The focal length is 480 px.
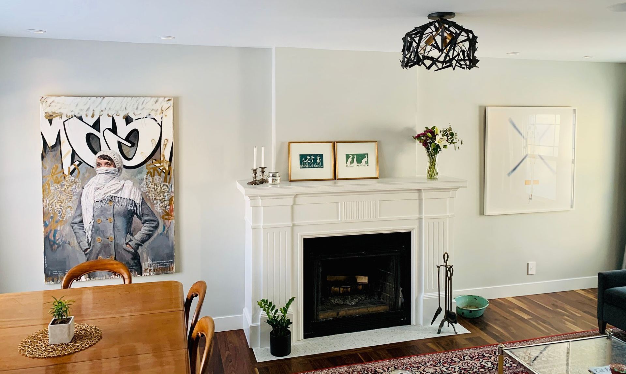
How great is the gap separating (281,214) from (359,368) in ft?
4.05

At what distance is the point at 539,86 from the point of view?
4.64 m

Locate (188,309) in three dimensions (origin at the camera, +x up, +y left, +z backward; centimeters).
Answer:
(-67, 68, -262)

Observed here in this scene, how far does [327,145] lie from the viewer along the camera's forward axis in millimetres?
3959

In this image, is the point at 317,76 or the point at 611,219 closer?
the point at 317,76

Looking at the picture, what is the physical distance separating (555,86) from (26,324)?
15.6ft

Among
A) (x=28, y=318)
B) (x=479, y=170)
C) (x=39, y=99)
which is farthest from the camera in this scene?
(x=479, y=170)

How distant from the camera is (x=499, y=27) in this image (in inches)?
124

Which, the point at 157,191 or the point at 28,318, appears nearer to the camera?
the point at 28,318

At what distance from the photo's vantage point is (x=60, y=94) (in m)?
3.50

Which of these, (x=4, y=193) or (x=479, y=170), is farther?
(x=479, y=170)

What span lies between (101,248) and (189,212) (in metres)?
0.71

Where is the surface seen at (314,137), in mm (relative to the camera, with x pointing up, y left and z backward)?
(411, -12, -3943)

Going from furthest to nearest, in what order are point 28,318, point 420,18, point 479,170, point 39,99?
point 479,170 > point 39,99 > point 420,18 > point 28,318

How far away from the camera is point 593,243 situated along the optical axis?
500cm

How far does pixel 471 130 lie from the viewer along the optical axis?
4.49 meters

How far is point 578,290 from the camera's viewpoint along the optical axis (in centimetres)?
498

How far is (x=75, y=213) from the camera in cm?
358

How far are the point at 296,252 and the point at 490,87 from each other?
243 cm

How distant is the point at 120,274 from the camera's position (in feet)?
10.0

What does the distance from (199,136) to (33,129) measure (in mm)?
1176

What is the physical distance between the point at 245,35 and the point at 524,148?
2911mm

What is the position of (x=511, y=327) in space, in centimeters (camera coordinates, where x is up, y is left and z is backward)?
(-119, -167, -402)
